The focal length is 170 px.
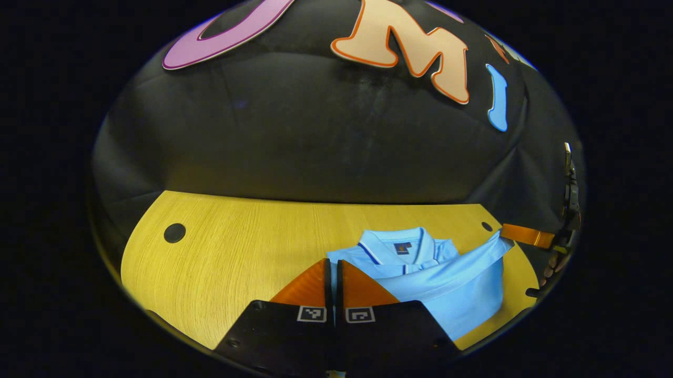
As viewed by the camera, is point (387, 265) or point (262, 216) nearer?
point (387, 265)

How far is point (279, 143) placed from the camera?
0.248m

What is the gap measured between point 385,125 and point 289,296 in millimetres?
296

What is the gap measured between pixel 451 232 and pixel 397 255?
0.193m

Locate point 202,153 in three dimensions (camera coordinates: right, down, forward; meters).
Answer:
(-0.235, -0.075, 0.217)

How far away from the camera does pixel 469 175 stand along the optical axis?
0.405 m

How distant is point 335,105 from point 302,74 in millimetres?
76

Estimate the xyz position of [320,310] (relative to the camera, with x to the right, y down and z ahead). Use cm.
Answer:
(-0.8, 6.6, 6.3)

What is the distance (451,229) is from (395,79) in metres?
0.400

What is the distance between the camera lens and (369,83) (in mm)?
208

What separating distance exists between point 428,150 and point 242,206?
1.339ft

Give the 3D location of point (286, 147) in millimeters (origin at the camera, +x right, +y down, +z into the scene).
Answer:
(-81, -80, 256)

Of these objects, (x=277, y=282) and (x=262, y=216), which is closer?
(x=277, y=282)

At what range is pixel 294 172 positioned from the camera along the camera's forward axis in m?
0.292

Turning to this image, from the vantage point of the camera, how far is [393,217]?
35.8cm

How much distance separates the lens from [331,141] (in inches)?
10.49

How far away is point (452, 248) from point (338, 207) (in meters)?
0.272

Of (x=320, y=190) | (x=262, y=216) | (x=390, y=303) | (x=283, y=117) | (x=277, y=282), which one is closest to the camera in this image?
(x=390, y=303)

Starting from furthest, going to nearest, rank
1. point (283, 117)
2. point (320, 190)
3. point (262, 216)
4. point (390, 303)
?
point (320, 190) → point (262, 216) → point (283, 117) → point (390, 303)

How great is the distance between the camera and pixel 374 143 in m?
0.284

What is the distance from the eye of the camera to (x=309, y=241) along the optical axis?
0.849 feet

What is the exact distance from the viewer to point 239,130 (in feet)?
0.705
